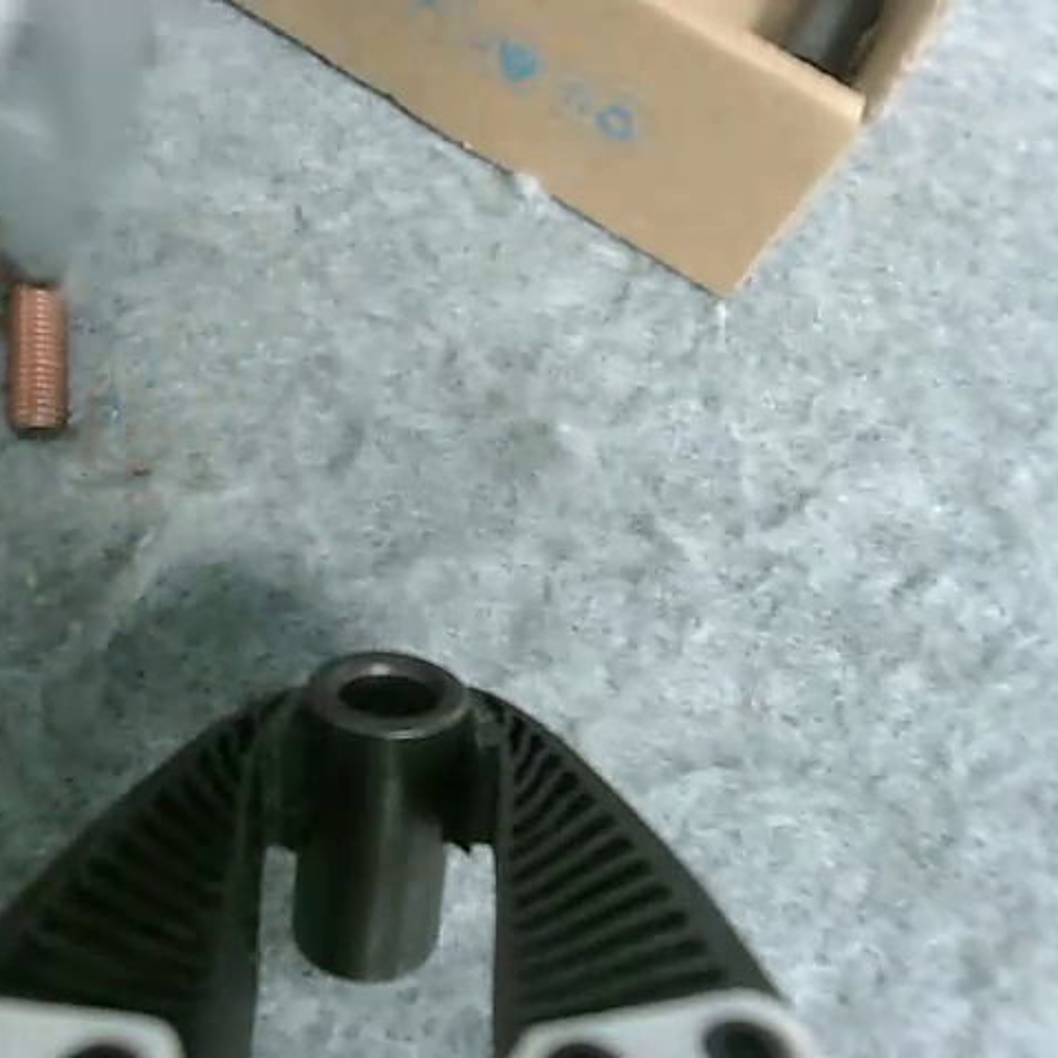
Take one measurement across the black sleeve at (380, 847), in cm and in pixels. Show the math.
Real span ≈ 3.9 cm
Edges: (365, 982), (403, 656)
Span in the image = √((403 - 365)² + (982 - 656)²) = 328 px
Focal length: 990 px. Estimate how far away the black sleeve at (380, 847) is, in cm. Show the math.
Distance = focal length · real span / span in the image = 990 · 3.9 / 328 = 11.8 cm
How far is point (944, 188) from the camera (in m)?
0.237
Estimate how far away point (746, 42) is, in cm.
16.7
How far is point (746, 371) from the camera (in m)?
0.204
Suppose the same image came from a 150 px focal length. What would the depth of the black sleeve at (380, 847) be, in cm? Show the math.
Distance = focal length · real span / span in the image = 150 · 3.9 / 328 = 1.8 cm
